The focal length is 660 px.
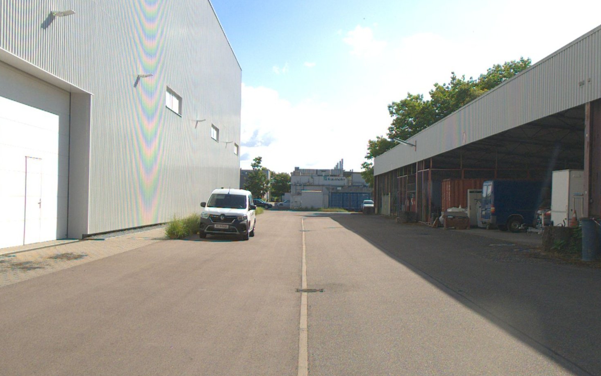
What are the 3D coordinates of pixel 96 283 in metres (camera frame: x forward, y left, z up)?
(11.44, 3.52, -1.56)

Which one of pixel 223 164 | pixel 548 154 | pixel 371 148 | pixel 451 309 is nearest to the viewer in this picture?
pixel 451 309

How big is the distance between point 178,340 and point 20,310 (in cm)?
249

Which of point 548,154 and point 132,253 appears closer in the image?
point 132,253

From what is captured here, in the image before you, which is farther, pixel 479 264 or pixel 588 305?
pixel 479 264

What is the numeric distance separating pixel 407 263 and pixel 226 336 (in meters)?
9.09

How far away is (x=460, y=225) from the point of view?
33.3 metres

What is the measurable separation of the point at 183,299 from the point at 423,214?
33.2 metres

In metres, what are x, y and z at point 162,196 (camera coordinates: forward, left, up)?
(31.94, 6.62, -0.41)

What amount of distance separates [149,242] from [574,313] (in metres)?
14.9

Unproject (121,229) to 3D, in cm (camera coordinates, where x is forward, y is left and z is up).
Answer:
(2483, 669, -146)

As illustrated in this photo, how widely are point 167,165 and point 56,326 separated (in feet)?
84.3

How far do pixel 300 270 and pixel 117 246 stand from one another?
666cm

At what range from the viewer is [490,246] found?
69.6 feet

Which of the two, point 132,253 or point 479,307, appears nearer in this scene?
point 479,307

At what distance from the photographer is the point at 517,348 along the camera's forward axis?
675 centimetres

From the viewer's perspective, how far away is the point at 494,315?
872 cm

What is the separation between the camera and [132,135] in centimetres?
2619

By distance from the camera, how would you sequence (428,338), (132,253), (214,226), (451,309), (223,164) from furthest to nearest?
(223,164) → (214,226) → (132,253) → (451,309) → (428,338)

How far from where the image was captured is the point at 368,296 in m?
10.6

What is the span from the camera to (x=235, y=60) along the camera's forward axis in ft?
212

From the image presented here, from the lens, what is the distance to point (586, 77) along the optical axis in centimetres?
1756

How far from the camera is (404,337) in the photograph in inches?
294
